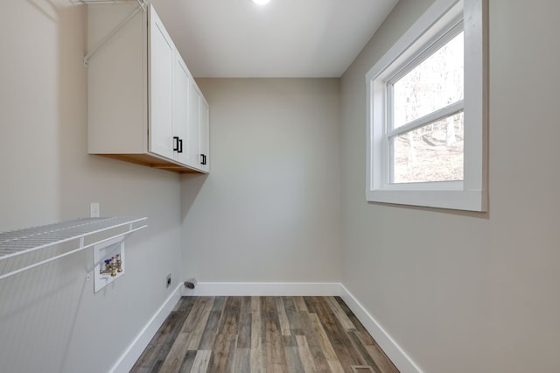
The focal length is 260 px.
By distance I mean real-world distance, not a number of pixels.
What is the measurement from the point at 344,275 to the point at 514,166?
7.01ft

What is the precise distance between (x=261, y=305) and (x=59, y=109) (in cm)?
228

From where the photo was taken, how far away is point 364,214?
7.57ft

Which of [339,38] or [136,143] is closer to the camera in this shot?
[136,143]

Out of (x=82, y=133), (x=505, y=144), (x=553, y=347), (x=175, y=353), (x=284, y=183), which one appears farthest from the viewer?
(x=284, y=183)

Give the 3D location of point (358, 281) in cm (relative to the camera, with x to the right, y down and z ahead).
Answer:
(75, 90, 244)

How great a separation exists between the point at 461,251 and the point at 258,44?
2.10 meters

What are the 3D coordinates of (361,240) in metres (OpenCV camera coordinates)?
(0.75, 0.50, 2.37)

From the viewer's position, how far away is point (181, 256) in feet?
9.32

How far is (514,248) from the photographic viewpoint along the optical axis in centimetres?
95

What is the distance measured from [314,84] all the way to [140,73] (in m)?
2.02

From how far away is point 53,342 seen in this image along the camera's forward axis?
1088mm

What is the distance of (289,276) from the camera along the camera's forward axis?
289 cm

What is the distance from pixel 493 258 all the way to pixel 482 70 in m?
0.78

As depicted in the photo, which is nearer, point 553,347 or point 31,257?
point 553,347

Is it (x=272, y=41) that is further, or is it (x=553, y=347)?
(x=272, y=41)

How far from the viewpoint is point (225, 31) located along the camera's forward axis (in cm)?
203

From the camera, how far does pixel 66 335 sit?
3.82 ft

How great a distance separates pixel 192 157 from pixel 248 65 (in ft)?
3.74

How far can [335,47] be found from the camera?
228 cm

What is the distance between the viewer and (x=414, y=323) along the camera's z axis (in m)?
1.57

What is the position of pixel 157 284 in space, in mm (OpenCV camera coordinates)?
(-1058, 846, 2223)

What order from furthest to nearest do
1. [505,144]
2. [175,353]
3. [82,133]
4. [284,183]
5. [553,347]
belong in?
[284,183]
[175,353]
[82,133]
[505,144]
[553,347]
